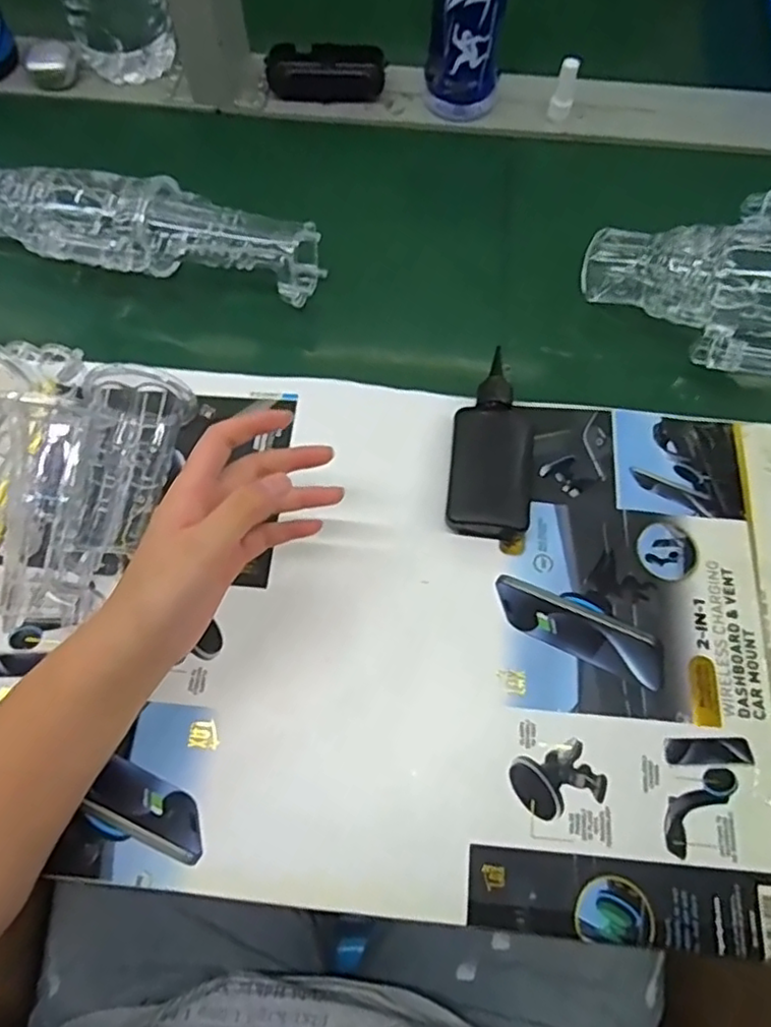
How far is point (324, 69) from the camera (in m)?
0.604
